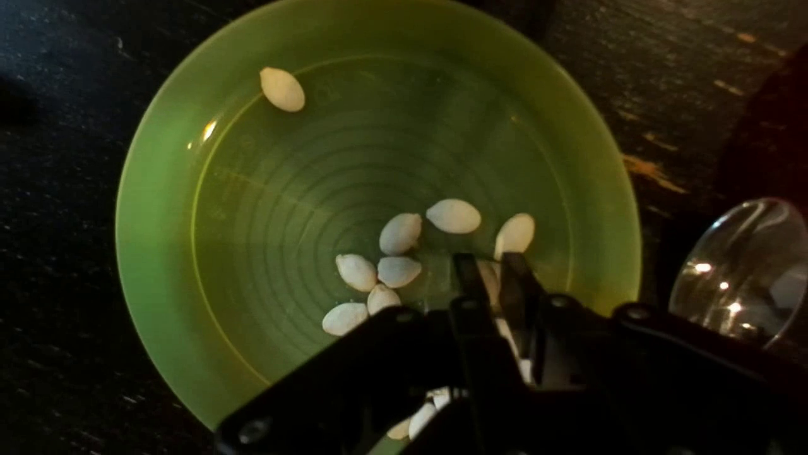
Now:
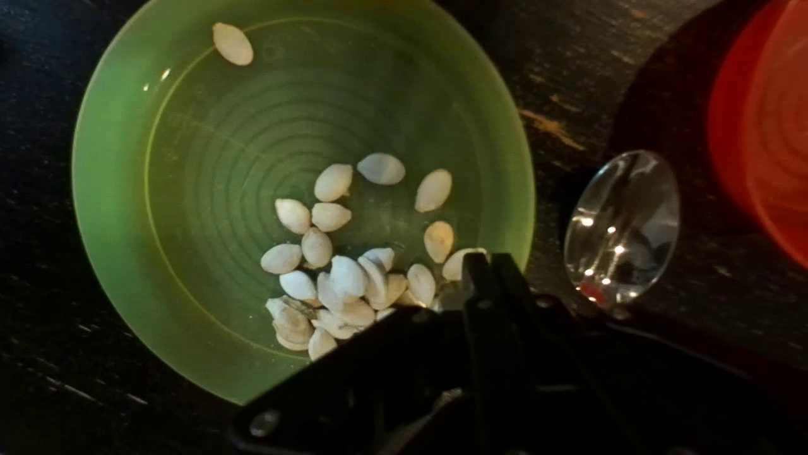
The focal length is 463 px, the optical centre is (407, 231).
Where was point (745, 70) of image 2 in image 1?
out of view
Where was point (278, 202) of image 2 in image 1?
[338, 258]
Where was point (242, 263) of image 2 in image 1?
[302, 325]
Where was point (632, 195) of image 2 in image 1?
[757, 249]
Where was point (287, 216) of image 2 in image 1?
[349, 273]
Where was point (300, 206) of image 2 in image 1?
[363, 261]
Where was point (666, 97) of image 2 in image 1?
[781, 130]
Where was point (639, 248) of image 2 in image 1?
[760, 307]
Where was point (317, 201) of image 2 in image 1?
[382, 255]
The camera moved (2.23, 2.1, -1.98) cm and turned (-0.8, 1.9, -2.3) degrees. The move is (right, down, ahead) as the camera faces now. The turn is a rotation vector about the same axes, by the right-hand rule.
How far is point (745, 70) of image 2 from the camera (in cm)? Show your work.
Same point in image 1: out of view, so can't triangulate
Depth by eye ≈ 15.1 cm
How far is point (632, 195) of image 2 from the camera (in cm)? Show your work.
Same point in image 1: (757, 249)
Lens distortion: small
Corrected for the turn = (757, 249) rotated by (0.8, -1.9, 2.3) degrees = (732, 256)
Disparity in x = 732 − 632 = 100 px
Pixels from centre = 732 − 407 = 325 px
Depth = (focal length × move right − pixels from centre × move ahead) / disparity = (463 × 2.23 − 325 × (-1.98)) / 100 = (1032.49 − (-643.5)) / 100 = 1675.99 / 100 = 16.8 cm
